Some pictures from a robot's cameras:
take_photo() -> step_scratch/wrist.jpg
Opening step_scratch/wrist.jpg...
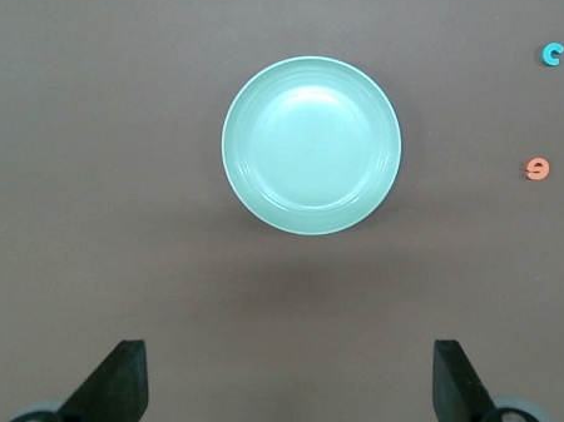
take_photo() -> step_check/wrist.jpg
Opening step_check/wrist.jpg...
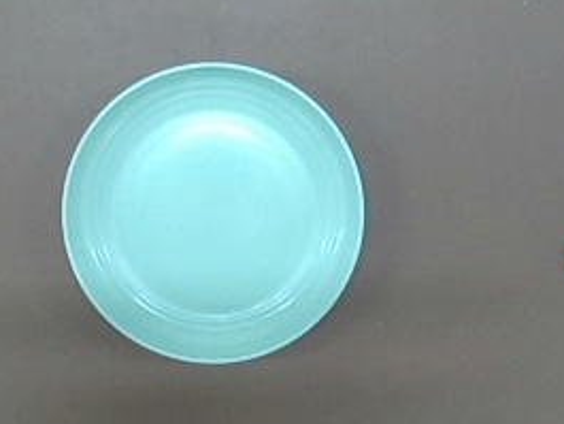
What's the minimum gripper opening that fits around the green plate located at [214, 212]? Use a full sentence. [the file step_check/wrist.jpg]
Side to side, the width of the green plate located at [214, 212] is about 0.198 meters.
